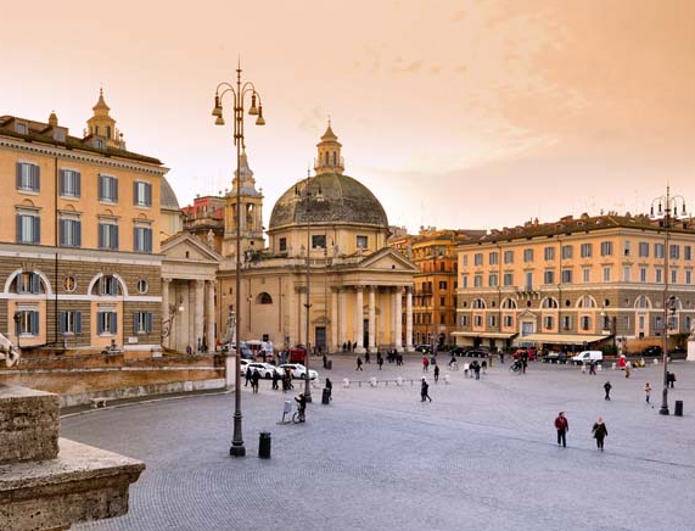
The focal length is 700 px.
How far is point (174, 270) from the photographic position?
1975 inches

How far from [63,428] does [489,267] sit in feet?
199

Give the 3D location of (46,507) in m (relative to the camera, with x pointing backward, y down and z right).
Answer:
(-2.81, 1.01, -1.26)

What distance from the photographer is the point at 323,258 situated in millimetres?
72766

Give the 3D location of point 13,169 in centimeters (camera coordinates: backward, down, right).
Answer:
(-3567, -488, -1715)

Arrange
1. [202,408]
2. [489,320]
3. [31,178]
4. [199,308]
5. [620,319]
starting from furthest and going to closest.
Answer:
[489,320], [620,319], [199,308], [31,178], [202,408]

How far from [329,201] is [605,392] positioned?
151 feet

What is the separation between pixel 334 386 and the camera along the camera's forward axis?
39014 millimetres

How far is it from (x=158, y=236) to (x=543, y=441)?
28.3 m

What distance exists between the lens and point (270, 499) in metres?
13.5

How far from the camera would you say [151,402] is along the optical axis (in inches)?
1131

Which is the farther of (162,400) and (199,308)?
(199,308)

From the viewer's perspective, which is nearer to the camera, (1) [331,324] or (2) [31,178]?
(2) [31,178]

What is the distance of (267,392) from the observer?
34534 mm

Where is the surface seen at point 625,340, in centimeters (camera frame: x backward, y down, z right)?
(-6412, 686, 2499)

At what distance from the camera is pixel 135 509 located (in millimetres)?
12485

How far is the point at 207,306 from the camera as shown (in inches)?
2264

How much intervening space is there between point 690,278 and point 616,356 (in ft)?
48.6

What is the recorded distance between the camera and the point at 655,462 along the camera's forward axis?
60.8 feet

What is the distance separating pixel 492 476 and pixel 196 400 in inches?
663

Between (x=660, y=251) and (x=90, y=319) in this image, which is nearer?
(x=90, y=319)

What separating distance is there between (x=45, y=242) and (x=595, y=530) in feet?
106

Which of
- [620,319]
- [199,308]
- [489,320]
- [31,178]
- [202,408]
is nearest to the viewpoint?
[202,408]
